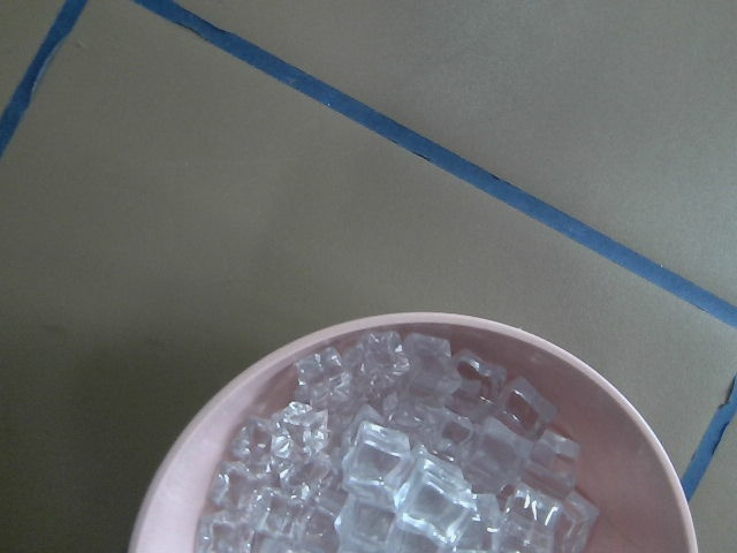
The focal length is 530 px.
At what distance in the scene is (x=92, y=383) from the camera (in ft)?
0.901

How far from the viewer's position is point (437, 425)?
0.231m

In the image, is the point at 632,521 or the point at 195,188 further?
the point at 195,188

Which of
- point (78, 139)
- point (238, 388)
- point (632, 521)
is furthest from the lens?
point (78, 139)

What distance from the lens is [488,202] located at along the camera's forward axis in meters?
0.282

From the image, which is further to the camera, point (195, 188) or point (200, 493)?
point (195, 188)

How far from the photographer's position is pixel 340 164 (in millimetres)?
278

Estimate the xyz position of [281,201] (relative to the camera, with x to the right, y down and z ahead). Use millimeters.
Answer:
(-46, -38, 277)

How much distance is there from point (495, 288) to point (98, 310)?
8.16 inches

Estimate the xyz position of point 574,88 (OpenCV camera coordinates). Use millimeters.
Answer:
(108, -99, 282)

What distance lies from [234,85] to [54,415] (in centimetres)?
19.4

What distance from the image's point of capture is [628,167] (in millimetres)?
285

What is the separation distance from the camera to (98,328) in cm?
27.4

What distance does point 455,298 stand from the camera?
0.282 m

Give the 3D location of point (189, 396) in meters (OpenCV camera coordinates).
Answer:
(-0.094, 0.064, 0.277)

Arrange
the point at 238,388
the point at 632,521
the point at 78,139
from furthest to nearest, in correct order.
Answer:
the point at 78,139 → the point at 632,521 → the point at 238,388

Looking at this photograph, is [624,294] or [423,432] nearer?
[423,432]

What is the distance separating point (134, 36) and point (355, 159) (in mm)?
129

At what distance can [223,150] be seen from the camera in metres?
0.275

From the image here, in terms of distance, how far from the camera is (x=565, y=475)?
23.4cm

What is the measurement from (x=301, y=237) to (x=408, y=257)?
2.25 inches

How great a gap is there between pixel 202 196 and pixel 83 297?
0.080m

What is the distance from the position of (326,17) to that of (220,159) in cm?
9.2
